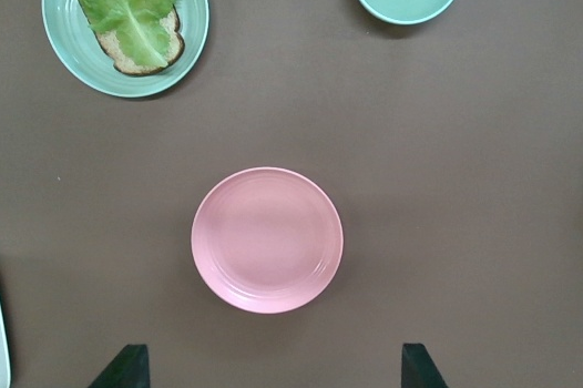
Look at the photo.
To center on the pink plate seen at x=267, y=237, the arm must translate left.
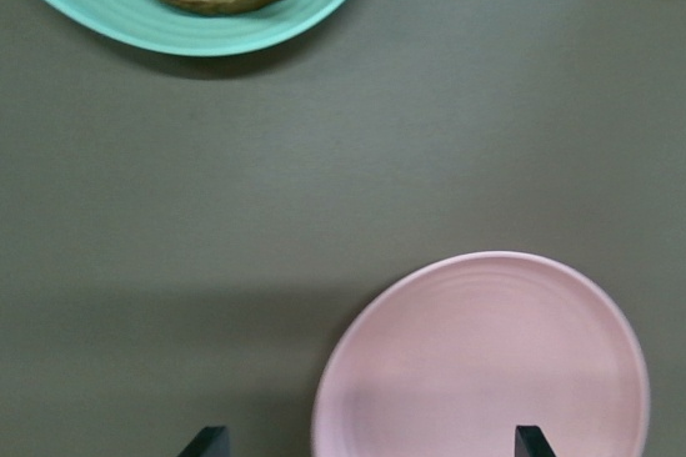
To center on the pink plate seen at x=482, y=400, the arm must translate right.
